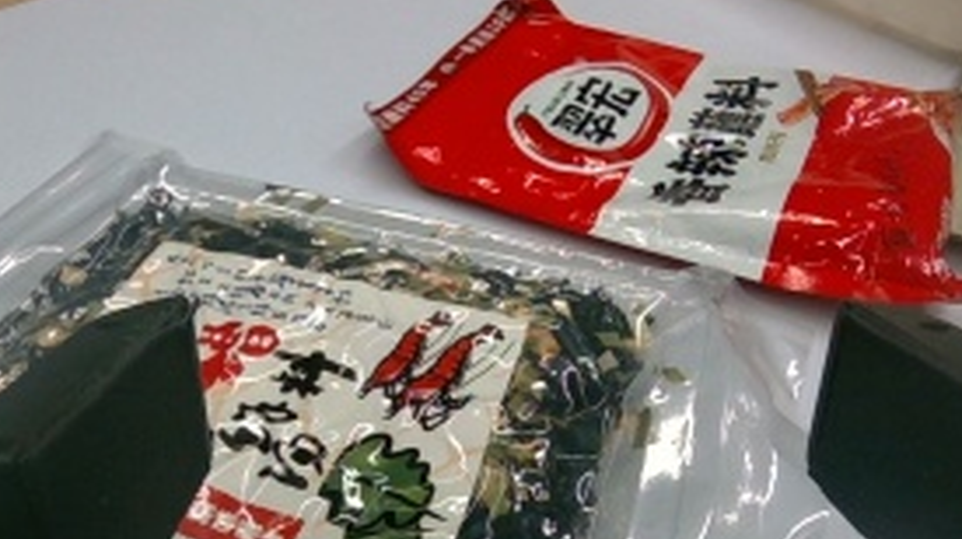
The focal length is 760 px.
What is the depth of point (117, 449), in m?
0.08
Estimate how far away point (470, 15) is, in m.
0.38
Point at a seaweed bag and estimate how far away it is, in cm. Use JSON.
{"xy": [624, 533], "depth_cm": 18.1}
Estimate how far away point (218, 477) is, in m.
0.18
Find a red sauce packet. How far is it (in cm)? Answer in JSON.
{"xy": [767, 173], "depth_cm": 27.3}
